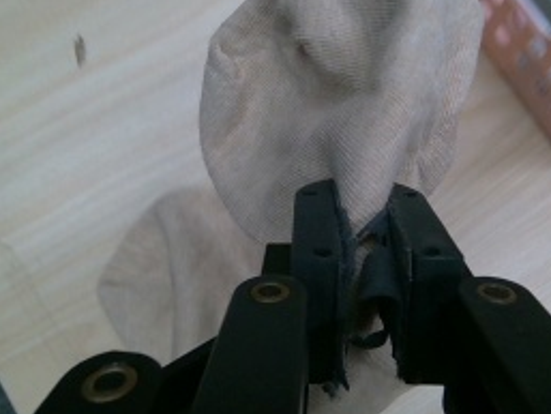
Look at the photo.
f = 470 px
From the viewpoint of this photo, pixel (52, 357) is 23.4 cm away.
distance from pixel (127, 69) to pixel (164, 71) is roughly 1.9 cm
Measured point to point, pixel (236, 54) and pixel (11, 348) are 18.9 cm apart.
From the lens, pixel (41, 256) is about 23.9 cm away.
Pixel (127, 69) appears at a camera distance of 24.5 cm.
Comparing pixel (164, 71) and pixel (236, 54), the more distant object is pixel (164, 71).
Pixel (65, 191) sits 24.1 cm from the camera.
